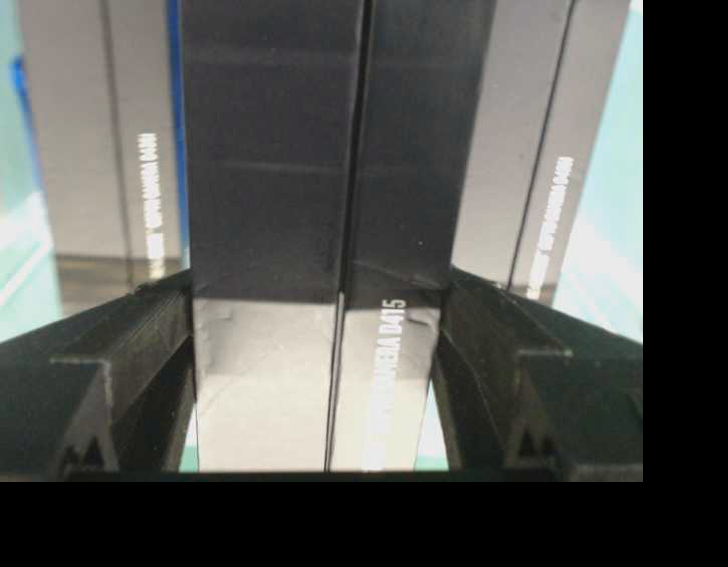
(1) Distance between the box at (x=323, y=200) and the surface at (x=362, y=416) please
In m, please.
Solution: about 0.054 m
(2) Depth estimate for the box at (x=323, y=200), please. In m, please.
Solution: about 0.123 m
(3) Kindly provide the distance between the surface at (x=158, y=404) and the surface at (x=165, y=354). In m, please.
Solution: about 0.013 m
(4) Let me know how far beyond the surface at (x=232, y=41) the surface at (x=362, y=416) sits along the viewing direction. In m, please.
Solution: about 0.040 m
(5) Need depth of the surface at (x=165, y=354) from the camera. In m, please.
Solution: about 0.117 m
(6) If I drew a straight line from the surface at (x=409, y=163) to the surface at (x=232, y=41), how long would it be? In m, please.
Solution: about 0.038 m
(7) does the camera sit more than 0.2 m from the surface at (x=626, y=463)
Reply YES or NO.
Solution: NO
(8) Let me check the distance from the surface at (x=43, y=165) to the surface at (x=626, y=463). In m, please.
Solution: about 0.225 m
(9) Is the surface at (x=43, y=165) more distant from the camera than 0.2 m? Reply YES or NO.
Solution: YES
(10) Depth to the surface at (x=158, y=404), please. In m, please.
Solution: about 0.124 m
